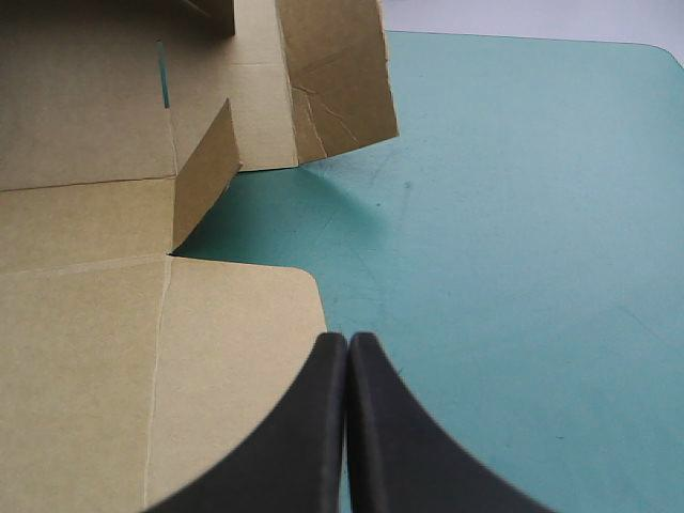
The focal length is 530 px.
[request] Measure the straight-line distance from the spot at column 510, row 124 to the spot at column 41, row 375. Report lengths in centimeters. Round it. Answer in a sentence.
[reply] distance from the spot at column 510, row 124 to the spot at column 41, row 375 is roughly 44 cm
[request] Depth reading at the spot at column 224, row 217? Report lengths in centimeters. Round it. Answer in a sentence.
[reply] From the viewpoint of this photo, the spot at column 224, row 217 is 41 cm away.
[request] What distance separates the spot at column 67, row 223 from the camera? Report lengths in centimeters. Round it. Answer in a sentence.
[reply] The z-distance from the camera to the spot at column 67, row 223 is 38 cm.
[request] Of the spot at column 308, row 72 and the spot at column 41, row 375, which is a longer way from the camera? Answer in a sentence.
[reply] Depth comparison of the spot at column 308, row 72 and the spot at column 41, row 375: the farther is the spot at column 308, row 72.
[request] Relative to the camera, is the spot at column 510, row 124 farther off than the spot at column 145, row 41?
[reply] yep
[request] Is distance camera to the spot at column 106, row 429 smaller than 50 cm?
[reply] yep
[request] The spot at column 308, row 72 is how far from the spot at column 106, row 429? Report lengths in centimeters. Round it. Answer in a sentence.
[reply] Taking depth into account, the spot at column 106, row 429 and the spot at column 308, row 72 are 29 cm apart.
